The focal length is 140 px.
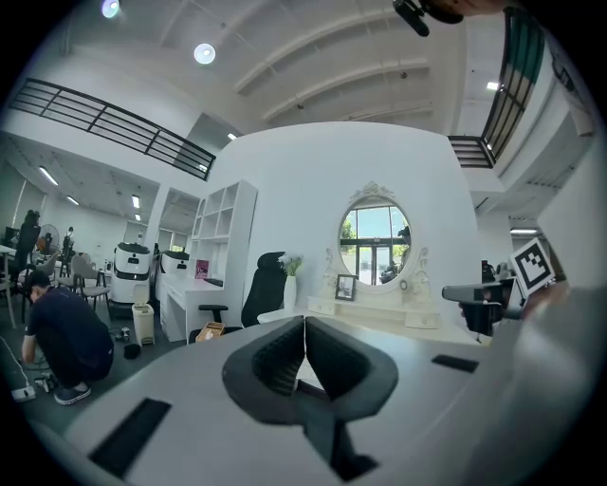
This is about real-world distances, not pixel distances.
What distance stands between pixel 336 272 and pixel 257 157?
1.98 meters

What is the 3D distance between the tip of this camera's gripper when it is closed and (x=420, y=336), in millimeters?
735

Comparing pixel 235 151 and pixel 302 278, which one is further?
pixel 235 151

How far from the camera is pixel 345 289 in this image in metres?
0.83

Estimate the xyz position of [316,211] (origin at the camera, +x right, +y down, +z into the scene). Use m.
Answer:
(0.112, -0.265, 1.129)

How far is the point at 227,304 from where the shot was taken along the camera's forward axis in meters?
1.22

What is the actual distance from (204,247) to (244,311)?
3.610 ft

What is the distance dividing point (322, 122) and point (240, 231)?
151.8 cm

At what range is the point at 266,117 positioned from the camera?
406.2cm

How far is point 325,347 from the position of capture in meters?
0.08

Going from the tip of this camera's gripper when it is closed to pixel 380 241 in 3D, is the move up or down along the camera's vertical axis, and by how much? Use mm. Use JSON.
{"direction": "up", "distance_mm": 70}

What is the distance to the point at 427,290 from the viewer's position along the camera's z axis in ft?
2.02

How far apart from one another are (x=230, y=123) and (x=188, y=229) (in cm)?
356.5

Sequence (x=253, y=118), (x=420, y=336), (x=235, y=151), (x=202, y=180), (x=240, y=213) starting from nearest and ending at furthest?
(x=420, y=336), (x=240, y=213), (x=235, y=151), (x=202, y=180), (x=253, y=118)

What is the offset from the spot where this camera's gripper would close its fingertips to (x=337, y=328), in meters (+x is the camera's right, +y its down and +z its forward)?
(0.015, 0.003, -0.024)

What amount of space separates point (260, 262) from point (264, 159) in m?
1.42

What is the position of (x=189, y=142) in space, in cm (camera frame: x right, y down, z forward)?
(-287.0, -257.7, 260.5)

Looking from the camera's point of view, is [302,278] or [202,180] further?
[202,180]

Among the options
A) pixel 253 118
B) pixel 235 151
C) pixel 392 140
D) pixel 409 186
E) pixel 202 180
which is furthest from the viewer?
pixel 253 118

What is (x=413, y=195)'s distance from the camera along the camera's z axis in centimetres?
74.1

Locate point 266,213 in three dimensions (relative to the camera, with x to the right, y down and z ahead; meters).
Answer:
(-0.374, -0.329, 1.470)

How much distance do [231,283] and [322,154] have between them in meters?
1.51

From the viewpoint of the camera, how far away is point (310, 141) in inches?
52.87

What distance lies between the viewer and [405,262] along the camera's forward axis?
28.57 inches

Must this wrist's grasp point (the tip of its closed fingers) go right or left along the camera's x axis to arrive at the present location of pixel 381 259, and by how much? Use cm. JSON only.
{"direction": "right", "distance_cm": 47.7}

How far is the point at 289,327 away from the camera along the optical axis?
92 mm

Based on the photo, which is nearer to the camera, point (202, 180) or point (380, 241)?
point (380, 241)
